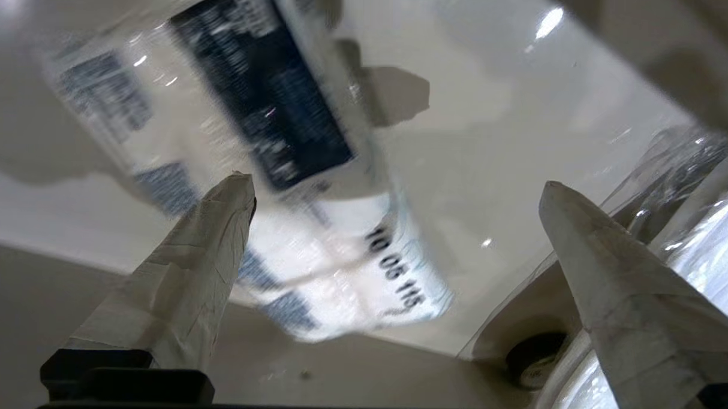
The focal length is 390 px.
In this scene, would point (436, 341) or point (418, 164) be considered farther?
point (436, 341)

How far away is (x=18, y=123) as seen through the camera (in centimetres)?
18.4

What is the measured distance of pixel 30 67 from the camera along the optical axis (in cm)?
17.2

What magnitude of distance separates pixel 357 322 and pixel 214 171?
0.110 meters

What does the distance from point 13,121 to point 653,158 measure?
1.111 feet

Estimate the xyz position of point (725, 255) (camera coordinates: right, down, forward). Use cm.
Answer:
(22.0, 3.1, 23.6)

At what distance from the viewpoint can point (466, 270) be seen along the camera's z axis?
0.277 meters

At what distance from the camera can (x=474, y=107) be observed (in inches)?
8.26

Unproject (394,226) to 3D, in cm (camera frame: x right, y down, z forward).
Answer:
(1.4, 1.0, 17.8)

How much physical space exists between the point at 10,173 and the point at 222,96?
0.473 ft

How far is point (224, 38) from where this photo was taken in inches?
5.05

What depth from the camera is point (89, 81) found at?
134mm

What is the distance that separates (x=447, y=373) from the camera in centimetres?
30.2

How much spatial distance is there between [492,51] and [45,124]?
218 mm

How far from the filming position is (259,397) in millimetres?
215
